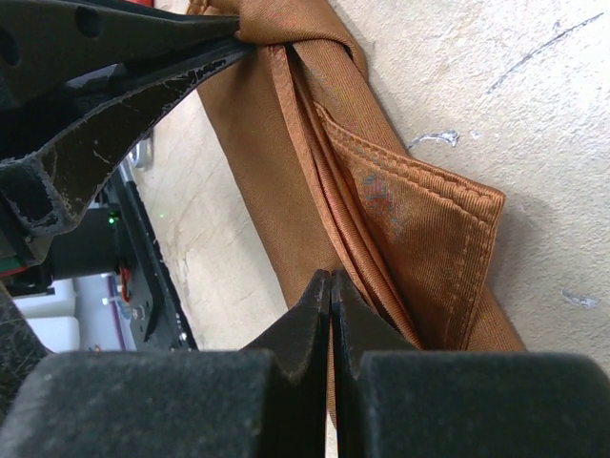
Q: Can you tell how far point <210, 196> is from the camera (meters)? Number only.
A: 0.258
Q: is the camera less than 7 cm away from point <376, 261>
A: no
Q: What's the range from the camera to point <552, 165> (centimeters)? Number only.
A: 9.4
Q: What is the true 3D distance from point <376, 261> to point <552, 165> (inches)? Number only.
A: 2.2
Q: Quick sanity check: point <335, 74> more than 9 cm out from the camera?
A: yes
